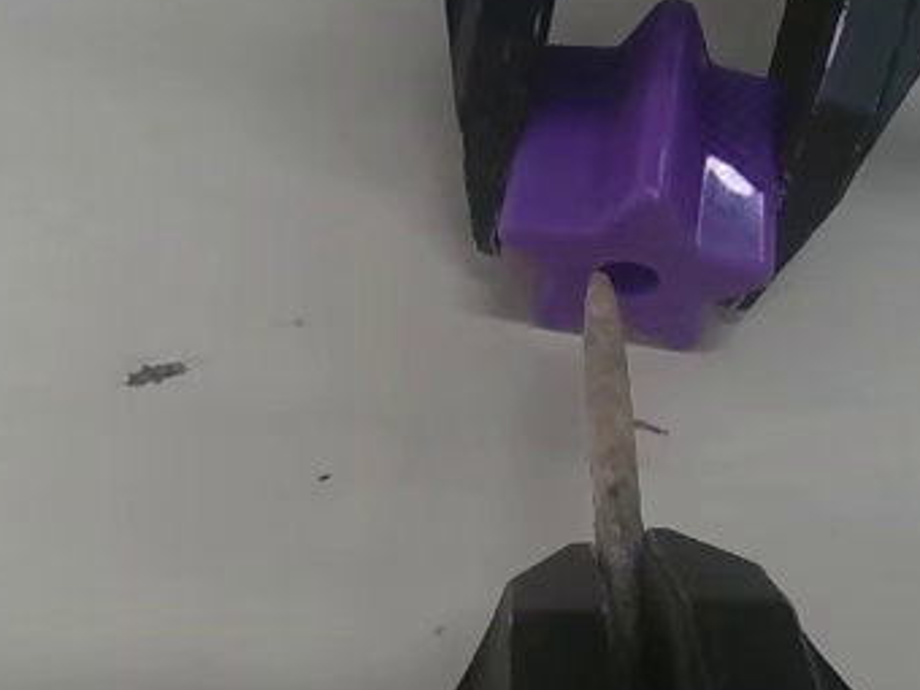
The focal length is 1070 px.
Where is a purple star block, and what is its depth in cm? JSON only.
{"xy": [645, 174], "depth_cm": 11.6}
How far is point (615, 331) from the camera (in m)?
0.124
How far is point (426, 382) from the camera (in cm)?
13.3
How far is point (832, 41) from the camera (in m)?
0.120
